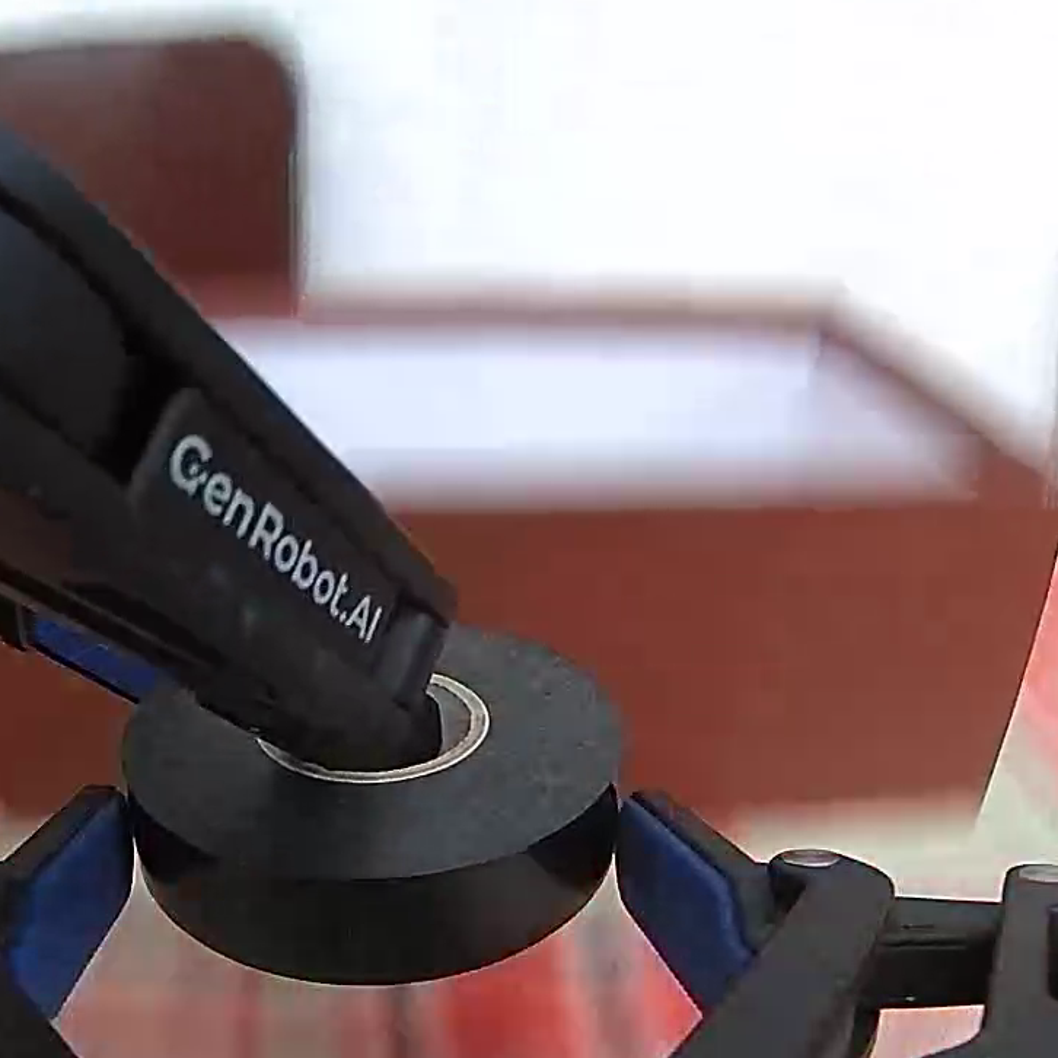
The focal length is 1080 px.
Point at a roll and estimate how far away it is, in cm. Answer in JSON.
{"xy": [381, 838], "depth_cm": 11.4}
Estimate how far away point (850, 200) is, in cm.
58.7
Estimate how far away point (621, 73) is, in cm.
56.7
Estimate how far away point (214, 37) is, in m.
0.547
